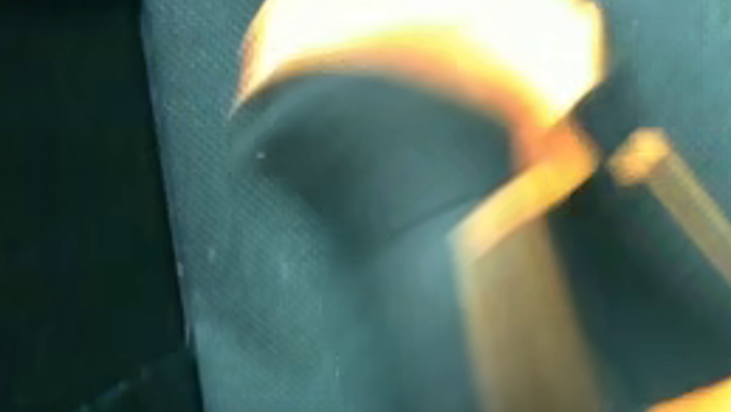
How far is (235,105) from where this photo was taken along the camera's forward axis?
0.117 meters

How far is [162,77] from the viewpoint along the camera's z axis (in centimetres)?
11.9

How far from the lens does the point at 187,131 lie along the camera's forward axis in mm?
119

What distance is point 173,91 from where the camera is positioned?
119mm
